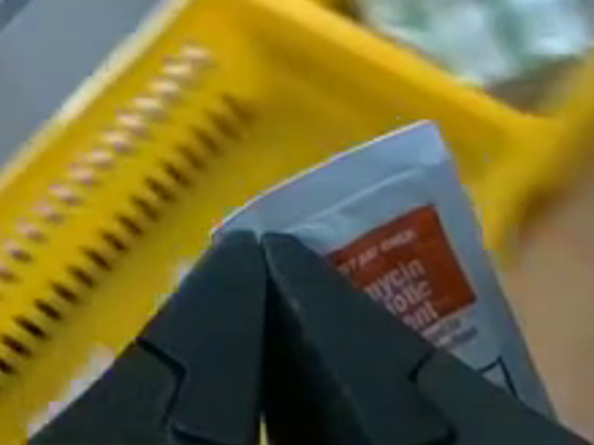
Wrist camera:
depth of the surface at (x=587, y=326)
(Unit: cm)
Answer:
23 centimeters.
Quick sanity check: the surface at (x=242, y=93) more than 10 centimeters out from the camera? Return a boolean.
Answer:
True
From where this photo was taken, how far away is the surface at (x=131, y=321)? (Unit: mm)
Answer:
260 millimeters.
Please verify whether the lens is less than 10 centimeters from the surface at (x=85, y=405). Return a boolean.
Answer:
True
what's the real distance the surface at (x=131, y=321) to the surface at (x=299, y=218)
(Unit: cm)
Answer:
16 centimeters.
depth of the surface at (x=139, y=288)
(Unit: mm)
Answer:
265 millimeters.
